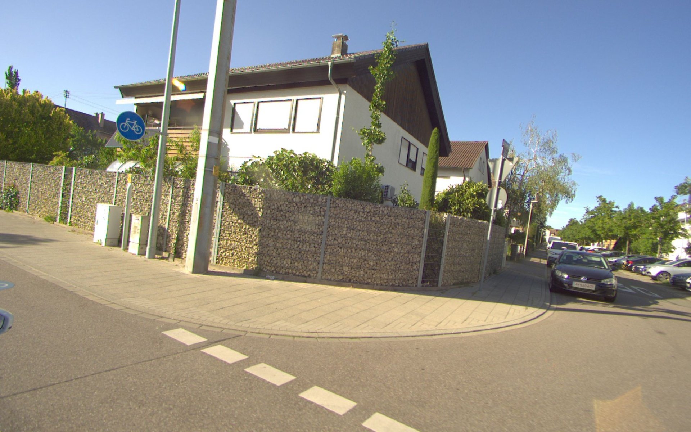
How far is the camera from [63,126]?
2560cm

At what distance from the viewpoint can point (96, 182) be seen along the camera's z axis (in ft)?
34.5

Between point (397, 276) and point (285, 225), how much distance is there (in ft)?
9.16

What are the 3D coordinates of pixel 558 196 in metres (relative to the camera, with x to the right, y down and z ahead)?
(19.86, -2.64, 33.33)

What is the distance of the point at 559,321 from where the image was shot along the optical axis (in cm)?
753

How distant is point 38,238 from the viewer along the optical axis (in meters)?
9.21

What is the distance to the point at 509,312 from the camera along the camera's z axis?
7.76 meters

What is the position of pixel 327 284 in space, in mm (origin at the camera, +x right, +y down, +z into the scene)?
(-428, 1227, 7747)

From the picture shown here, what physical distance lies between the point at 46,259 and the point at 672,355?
11.8 m

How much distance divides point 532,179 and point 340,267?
87.8 ft

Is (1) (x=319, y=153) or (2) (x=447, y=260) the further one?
(1) (x=319, y=153)

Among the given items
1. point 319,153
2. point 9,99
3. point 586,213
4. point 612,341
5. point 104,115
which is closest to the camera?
point 612,341

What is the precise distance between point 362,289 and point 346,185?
89.9 inches

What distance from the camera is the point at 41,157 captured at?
100 feet

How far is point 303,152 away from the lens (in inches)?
512

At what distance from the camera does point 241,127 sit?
14.7 metres

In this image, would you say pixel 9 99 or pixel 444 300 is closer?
pixel 444 300

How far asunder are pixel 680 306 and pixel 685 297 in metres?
5.08

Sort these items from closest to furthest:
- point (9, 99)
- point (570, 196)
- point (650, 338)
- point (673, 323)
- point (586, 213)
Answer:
point (650, 338) < point (673, 323) < point (9, 99) < point (570, 196) < point (586, 213)

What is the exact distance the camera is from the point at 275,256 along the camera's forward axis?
783 cm

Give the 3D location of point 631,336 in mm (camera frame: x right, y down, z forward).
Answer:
(5460, 2054, 6825)

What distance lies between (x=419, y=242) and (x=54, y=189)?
1217cm
